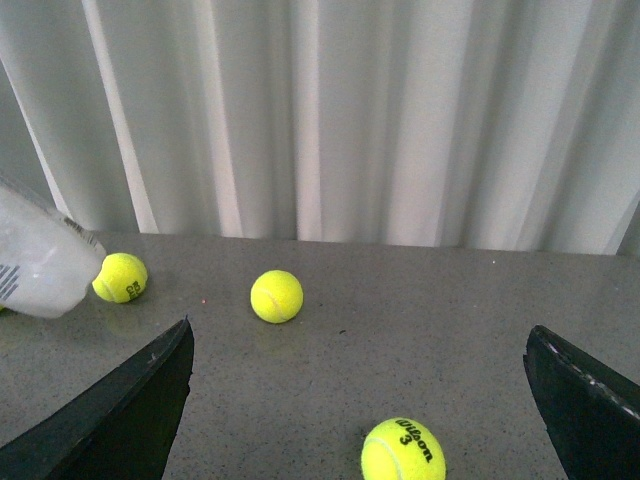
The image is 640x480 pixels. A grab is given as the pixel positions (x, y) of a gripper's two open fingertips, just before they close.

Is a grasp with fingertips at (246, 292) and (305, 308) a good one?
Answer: Yes

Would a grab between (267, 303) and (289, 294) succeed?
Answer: No

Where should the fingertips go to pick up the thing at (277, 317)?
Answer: [[248, 310], [306, 288]]

